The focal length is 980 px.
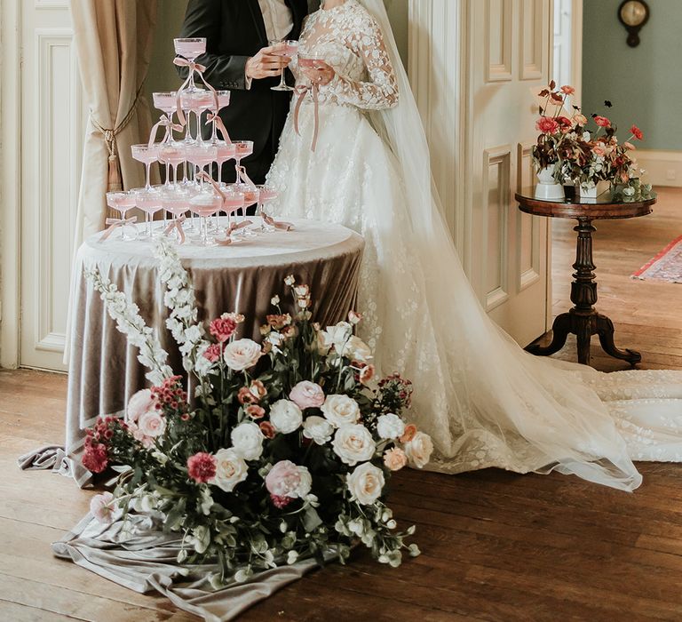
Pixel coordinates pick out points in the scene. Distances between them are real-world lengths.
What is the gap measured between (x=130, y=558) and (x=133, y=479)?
9.1 inches

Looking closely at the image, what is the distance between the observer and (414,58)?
3.82 meters

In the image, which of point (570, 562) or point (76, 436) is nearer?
point (570, 562)

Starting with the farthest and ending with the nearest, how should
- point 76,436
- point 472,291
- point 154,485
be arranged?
point 472,291, point 76,436, point 154,485

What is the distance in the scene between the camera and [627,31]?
10633 mm

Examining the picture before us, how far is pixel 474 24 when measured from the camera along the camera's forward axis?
3.87 meters

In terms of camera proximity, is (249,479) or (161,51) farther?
(161,51)

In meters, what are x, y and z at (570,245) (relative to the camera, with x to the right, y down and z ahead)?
(1.84, -0.52, 7.88)

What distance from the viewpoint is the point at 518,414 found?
3.45 m

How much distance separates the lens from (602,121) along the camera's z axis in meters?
4.25

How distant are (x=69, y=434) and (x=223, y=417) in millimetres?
730

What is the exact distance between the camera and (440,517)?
2.88 meters

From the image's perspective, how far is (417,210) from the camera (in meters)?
3.57

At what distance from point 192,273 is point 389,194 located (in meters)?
1.01

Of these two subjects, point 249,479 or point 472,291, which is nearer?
point 249,479

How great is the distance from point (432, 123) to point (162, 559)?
81.3 inches

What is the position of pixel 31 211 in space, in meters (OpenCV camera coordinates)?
(-1.37, -0.44, 4.34)

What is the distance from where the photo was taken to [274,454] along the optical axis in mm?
2564

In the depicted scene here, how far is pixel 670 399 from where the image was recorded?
12.7 ft

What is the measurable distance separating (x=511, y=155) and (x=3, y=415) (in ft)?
7.97

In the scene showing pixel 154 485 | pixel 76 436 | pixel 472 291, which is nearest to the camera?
pixel 154 485

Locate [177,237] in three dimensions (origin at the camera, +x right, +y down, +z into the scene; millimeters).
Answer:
(-494, -221, 2967)

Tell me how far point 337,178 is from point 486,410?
0.99 metres
